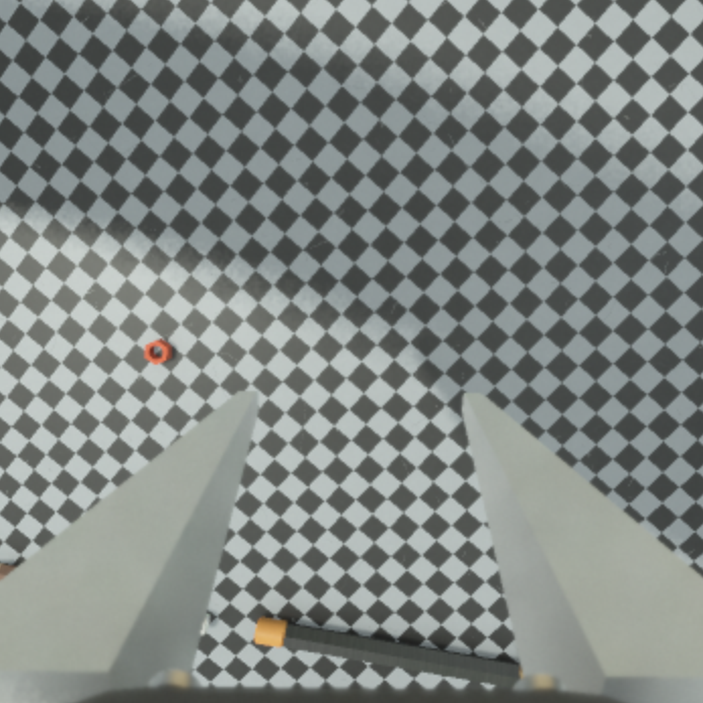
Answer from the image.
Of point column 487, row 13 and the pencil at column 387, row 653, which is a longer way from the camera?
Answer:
pencil at column 387, row 653
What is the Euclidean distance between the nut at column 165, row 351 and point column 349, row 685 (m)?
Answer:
0.182
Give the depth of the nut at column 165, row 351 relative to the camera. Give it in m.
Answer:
0.232
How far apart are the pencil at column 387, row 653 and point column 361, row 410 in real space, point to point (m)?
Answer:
0.112
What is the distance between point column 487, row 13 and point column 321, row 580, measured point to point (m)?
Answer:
0.252
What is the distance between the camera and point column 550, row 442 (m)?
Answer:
0.232
